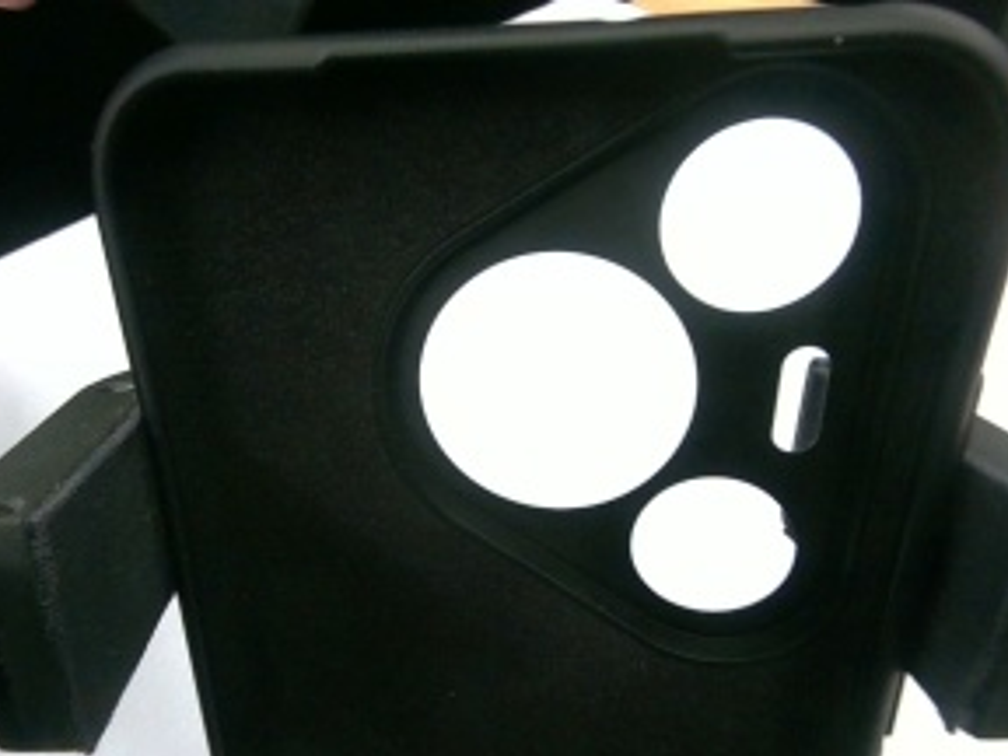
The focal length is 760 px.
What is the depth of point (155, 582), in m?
0.08
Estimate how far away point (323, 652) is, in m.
0.08
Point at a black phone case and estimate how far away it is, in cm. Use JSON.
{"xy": [463, 691], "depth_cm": 8.1}
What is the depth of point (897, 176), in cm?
6.6
